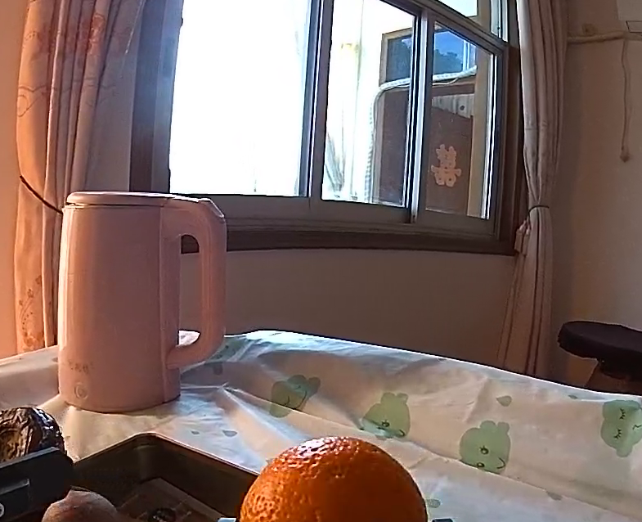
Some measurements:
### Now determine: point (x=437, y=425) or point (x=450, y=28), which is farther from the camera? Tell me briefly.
My answer is point (x=450, y=28).

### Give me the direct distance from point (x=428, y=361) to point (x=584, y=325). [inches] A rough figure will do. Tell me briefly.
That's roughly 75 inches.

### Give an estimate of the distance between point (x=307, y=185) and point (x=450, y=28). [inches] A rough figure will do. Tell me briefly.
Estimated: 42 inches.

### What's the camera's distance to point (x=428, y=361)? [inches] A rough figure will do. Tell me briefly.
Point (x=428, y=361) sits about 18 inches away.

